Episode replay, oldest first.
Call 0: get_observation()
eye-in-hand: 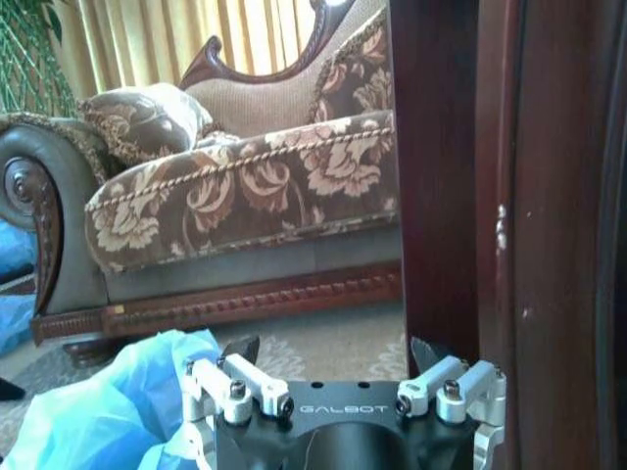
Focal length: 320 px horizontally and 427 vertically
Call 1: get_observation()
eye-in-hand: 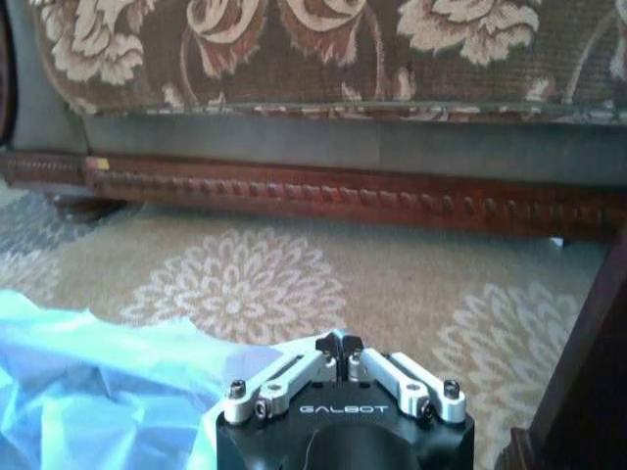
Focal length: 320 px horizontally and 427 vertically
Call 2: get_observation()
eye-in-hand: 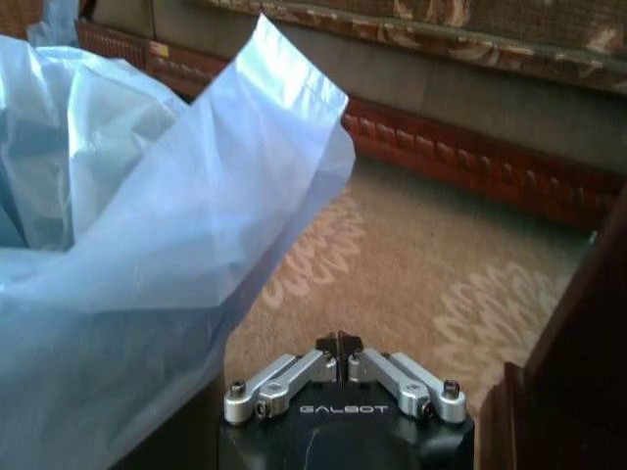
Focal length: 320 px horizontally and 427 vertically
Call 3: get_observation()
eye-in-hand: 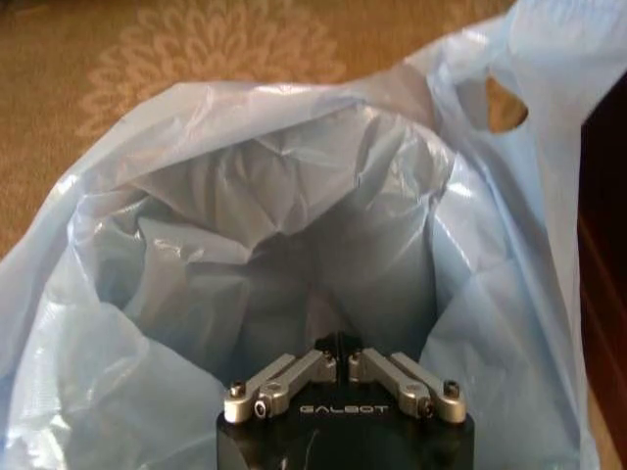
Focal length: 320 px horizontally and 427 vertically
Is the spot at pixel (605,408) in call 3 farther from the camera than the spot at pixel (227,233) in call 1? no
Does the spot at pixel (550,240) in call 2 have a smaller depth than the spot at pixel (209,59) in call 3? no
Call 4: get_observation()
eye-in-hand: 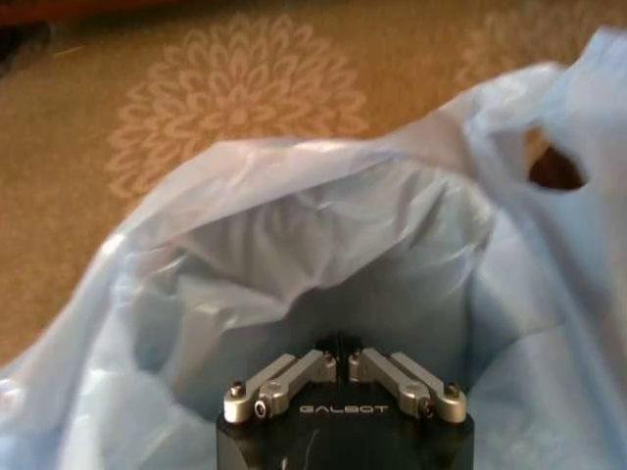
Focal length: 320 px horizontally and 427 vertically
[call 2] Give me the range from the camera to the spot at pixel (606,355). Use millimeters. 291 millimeters
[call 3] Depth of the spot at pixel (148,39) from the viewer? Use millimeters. 587 millimeters
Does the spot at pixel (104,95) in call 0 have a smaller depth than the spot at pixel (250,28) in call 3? no
